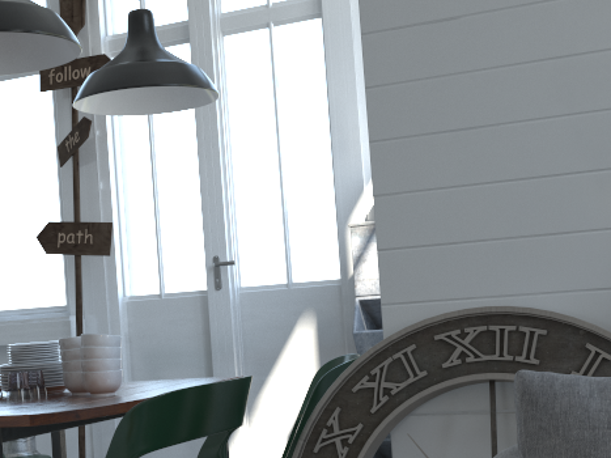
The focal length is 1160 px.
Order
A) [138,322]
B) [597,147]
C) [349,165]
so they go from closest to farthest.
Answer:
1. [597,147]
2. [349,165]
3. [138,322]

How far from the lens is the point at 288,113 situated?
5.90m

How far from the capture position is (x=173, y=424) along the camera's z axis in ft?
9.36

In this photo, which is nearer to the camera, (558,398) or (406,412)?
(558,398)

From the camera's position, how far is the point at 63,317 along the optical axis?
19.9ft

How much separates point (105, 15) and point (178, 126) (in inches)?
30.4

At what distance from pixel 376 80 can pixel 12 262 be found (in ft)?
12.3

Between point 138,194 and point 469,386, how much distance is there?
3.41m

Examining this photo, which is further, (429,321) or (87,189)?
(87,189)

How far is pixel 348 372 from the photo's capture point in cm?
313

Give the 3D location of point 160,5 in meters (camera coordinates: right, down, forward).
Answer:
(-0.77, -1.18, 6.18)

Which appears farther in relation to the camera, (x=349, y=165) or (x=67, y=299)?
(x=67, y=299)

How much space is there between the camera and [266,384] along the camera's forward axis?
19.2 feet

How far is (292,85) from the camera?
5905 millimetres

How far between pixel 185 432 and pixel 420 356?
654mm

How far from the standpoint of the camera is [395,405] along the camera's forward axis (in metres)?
3.08

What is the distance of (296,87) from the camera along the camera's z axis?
5.90 m

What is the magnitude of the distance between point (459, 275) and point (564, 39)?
2.13 ft

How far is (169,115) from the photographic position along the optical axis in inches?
242

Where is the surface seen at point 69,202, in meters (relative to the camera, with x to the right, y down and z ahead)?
(-1.28, -0.15, 6.24)

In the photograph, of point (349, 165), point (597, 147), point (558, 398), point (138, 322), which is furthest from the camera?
point (138, 322)

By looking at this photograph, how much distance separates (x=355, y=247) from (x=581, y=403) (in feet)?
8.49

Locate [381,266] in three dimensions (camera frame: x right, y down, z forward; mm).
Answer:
(203, 102, 3197)
